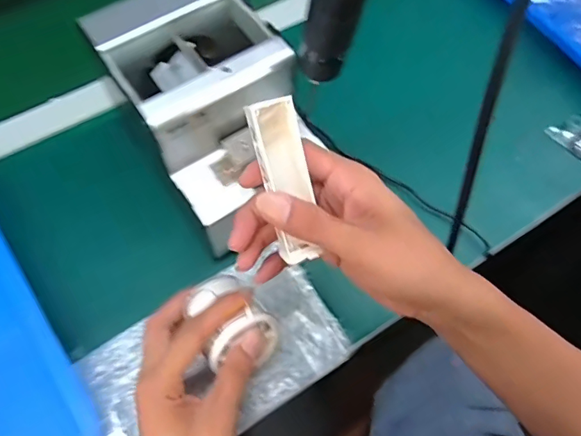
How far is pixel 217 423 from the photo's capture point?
310mm

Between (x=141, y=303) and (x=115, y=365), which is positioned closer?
(x=115, y=365)

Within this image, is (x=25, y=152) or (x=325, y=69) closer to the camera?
(x=325, y=69)

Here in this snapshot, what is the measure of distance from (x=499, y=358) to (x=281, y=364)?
16.7 cm

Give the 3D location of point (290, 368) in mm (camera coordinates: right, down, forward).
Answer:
(0, 123, 388)

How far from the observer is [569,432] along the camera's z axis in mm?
321

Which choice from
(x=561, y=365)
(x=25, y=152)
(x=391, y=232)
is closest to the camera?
(x=391, y=232)

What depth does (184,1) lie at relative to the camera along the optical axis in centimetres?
37.8

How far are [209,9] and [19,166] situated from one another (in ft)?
0.83

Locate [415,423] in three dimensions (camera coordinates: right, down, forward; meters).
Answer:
(0.149, 0.246, 0.569)

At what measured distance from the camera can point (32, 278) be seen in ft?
1.53

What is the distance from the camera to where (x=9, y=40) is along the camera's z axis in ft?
3.39

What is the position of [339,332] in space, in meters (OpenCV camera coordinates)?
(0.042, 0.099, 0.409)

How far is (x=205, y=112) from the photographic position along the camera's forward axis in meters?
0.34

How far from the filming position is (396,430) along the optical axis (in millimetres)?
570

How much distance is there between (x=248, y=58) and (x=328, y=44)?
6.9 cm

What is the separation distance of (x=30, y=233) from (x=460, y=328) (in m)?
0.41

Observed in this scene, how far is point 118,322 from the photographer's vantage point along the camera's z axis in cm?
49.6

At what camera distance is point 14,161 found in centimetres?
46.7

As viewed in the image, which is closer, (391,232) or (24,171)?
(391,232)

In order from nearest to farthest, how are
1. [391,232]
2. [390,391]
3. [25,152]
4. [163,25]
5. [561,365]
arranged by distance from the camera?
[391,232] < [561,365] < [163,25] < [25,152] < [390,391]

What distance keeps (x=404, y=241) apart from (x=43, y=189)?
38.8 cm

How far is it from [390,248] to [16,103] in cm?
108.8
